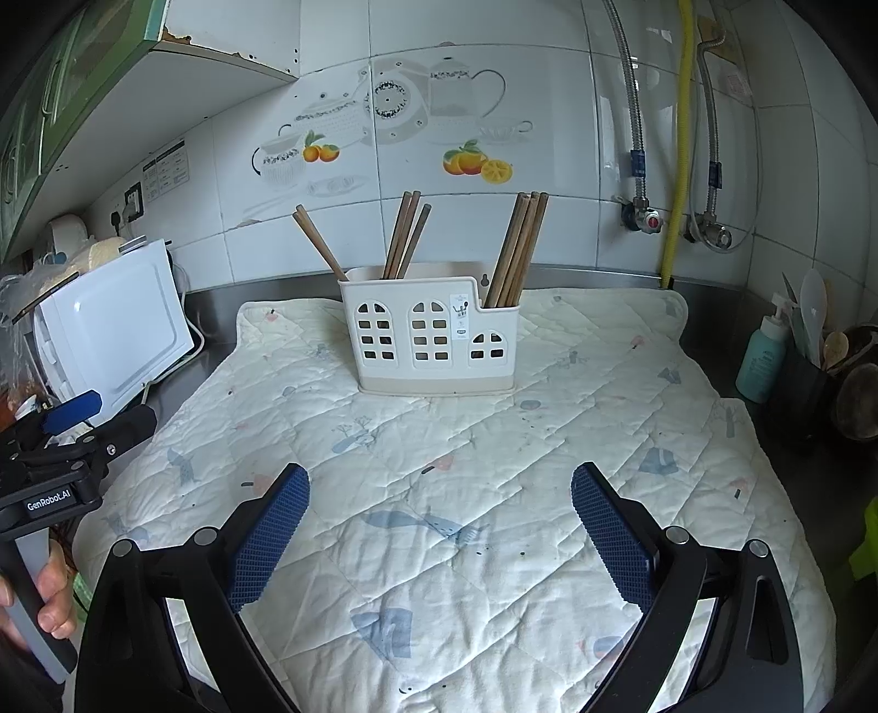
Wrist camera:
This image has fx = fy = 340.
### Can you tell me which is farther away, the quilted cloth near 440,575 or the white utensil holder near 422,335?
the white utensil holder

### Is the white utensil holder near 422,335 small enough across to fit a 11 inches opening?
Yes

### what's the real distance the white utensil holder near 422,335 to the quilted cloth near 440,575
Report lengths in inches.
Roughly 9 inches.

